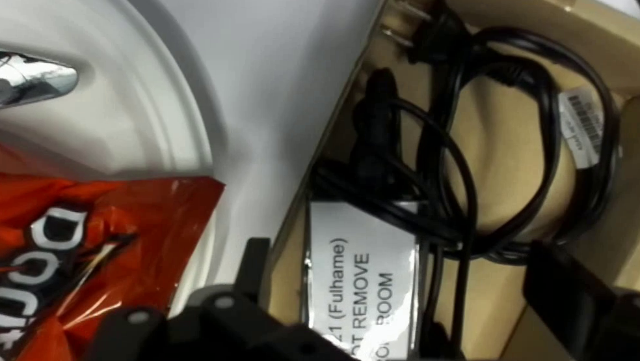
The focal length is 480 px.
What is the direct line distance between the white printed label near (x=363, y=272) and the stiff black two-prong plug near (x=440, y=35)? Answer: 10.1 centimetres
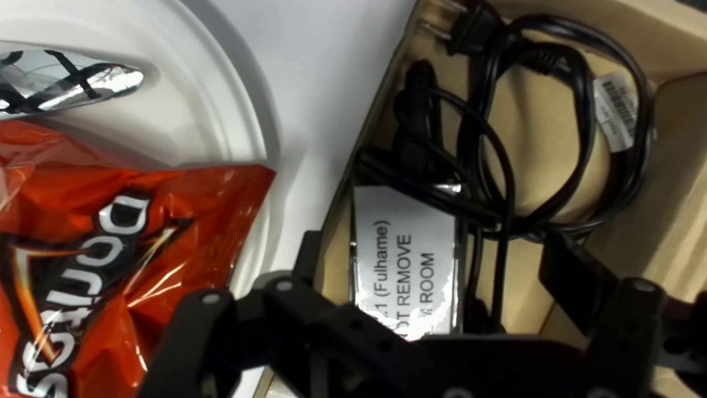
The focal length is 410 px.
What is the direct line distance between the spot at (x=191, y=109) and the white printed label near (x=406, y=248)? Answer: 12.1 centimetres
